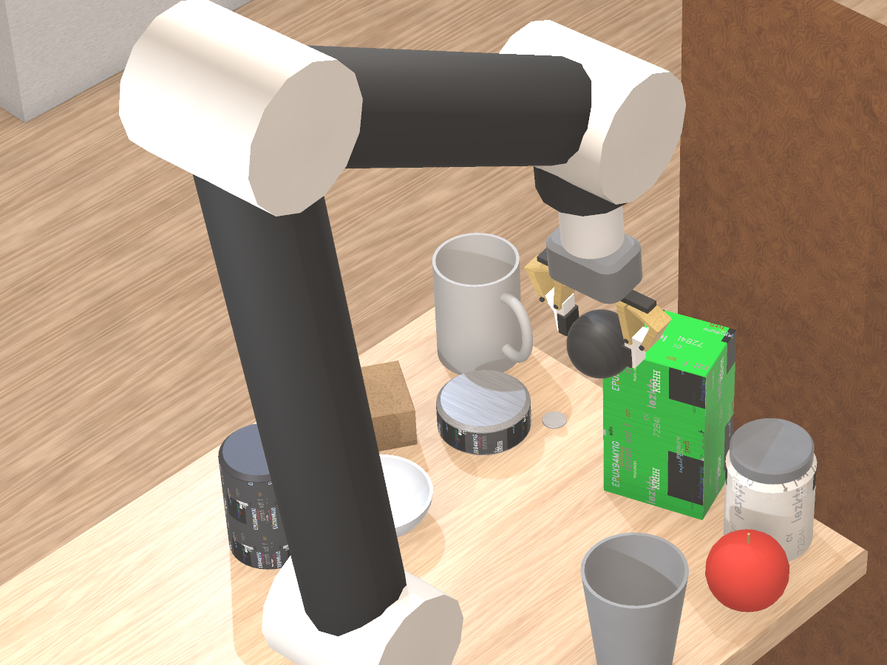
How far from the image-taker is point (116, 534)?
2.468m

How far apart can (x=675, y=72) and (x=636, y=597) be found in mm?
2052

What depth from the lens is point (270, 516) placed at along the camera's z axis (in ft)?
7.813

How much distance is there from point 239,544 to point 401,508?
15.2cm

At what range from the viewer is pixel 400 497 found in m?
2.481

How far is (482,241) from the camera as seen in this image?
8.544 ft

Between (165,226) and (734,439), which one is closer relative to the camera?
(734,439)

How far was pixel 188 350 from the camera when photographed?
3808mm

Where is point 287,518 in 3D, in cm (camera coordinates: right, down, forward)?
(-11.4, 13.6, 206.4)

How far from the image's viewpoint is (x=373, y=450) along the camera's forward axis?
203.4 cm

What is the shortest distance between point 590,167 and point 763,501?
411mm

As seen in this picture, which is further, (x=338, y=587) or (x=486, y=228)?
(x=486, y=228)

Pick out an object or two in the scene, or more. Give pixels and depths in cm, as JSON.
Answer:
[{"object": "box", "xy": [673, 419], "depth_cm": 239.2}, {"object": "cup", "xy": [634, 598], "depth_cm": 231.5}]

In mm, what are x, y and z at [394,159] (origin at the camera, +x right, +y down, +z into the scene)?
(-33, -118, 1914)

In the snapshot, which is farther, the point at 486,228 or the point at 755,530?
the point at 486,228

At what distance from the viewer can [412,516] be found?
246.0 cm

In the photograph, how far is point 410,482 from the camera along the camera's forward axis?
2479 millimetres

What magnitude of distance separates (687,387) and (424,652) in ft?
1.165
